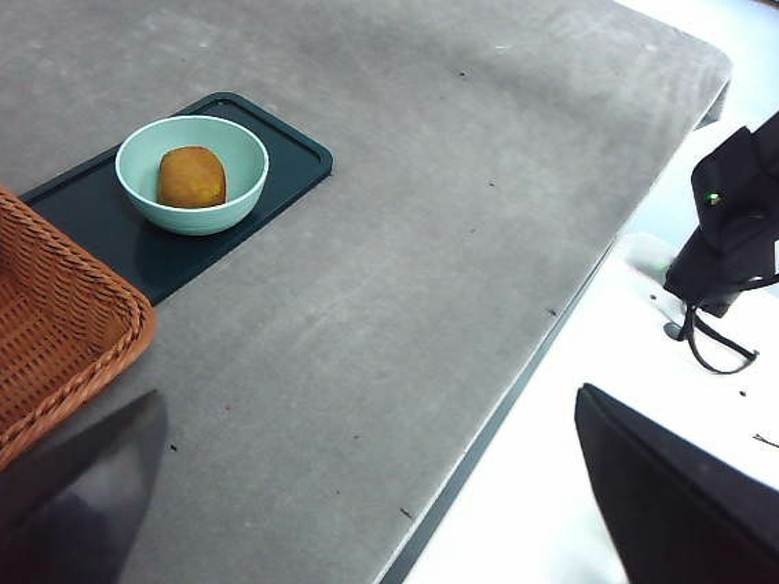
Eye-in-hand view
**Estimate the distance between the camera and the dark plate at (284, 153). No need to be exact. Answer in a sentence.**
Its depth is about 63 centimeters.

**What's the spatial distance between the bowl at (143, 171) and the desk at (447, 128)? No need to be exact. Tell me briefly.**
About 33 centimeters apart.

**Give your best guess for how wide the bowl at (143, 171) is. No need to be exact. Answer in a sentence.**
That'd be about 12 centimeters.

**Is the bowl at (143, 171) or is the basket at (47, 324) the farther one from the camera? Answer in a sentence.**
The bowl lies farther out.

